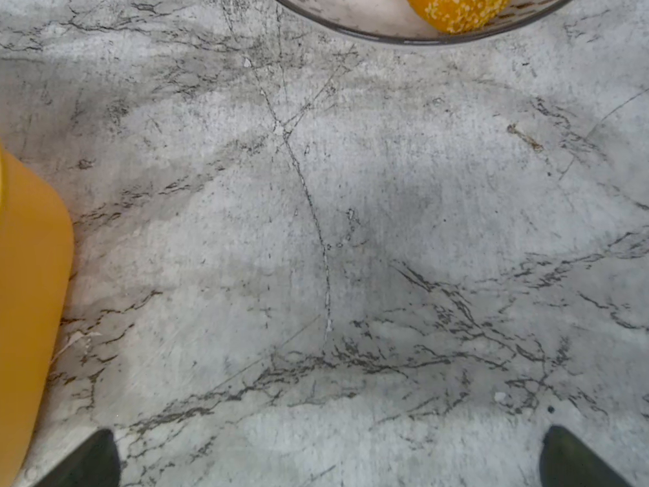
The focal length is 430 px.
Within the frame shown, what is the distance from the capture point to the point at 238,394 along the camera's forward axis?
18.8 cm

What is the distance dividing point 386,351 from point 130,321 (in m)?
0.115

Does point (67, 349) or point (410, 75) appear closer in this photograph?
point (67, 349)

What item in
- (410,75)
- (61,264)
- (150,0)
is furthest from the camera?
(150,0)

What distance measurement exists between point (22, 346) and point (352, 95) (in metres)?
0.174

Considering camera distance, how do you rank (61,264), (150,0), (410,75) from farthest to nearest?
(150,0), (410,75), (61,264)

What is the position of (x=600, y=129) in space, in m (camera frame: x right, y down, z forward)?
(0.134, -0.052, 0.206)

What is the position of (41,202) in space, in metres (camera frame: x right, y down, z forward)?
(-0.111, -0.016, 0.172)

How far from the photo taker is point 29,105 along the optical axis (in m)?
0.233

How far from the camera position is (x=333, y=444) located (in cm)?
18.1

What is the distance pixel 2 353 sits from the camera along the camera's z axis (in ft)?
0.502

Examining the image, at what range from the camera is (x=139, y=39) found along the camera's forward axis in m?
0.239

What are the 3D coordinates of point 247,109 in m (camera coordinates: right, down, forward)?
(-0.040, -0.066, 0.222)

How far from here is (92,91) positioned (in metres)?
0.232

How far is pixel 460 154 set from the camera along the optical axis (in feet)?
0.682

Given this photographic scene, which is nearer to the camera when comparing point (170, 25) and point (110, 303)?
point (110, 303)

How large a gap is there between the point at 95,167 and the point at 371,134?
0.140 m

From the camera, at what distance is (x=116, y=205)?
214 millimetres

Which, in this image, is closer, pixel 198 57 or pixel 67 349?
pixel 67 349

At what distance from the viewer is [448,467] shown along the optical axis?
175mm

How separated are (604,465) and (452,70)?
0.185m

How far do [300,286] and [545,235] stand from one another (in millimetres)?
113
